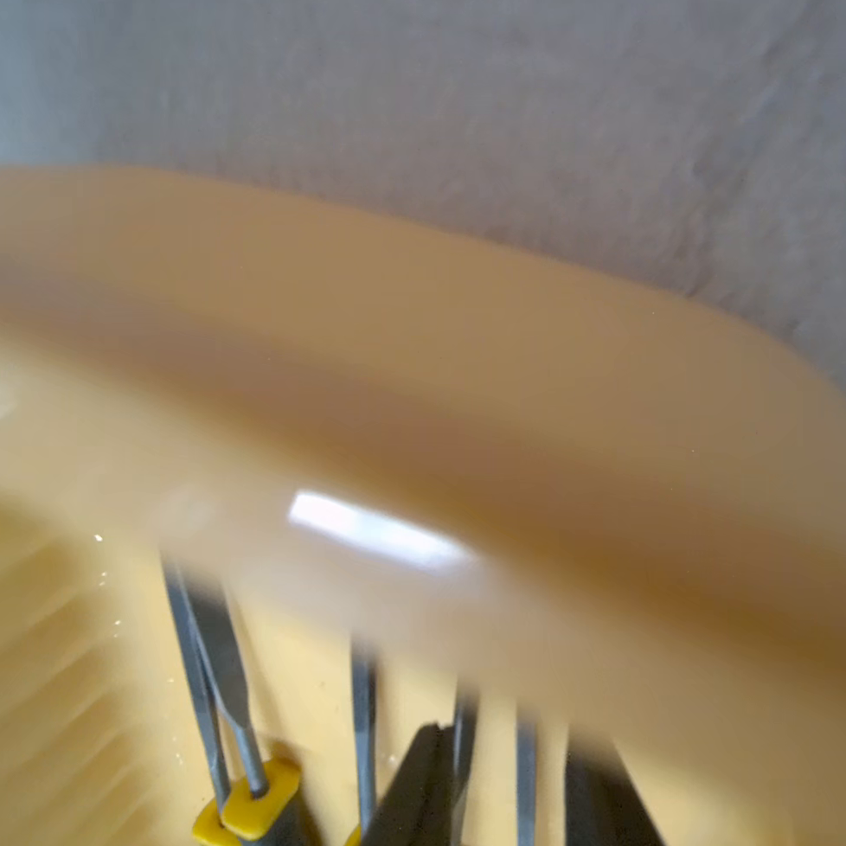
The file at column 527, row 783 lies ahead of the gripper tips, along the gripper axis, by 0.013 metres.
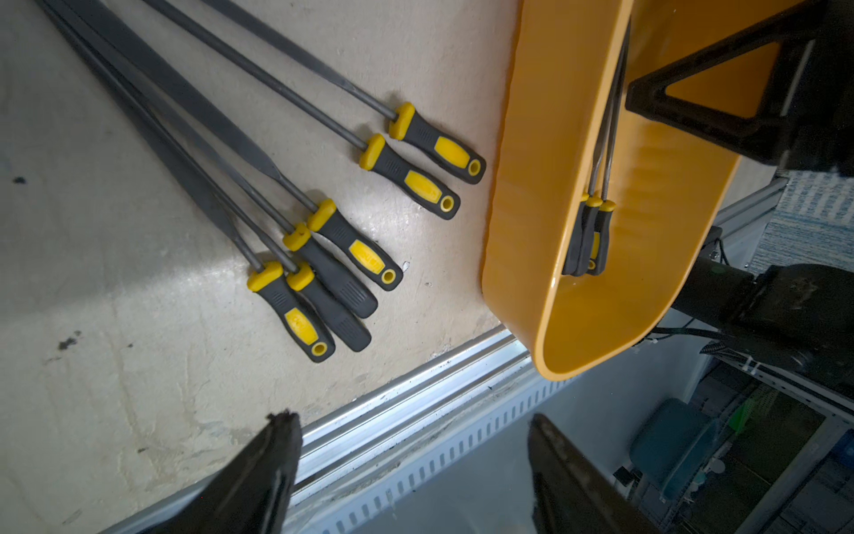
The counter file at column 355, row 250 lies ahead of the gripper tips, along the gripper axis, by 0.074 metres.
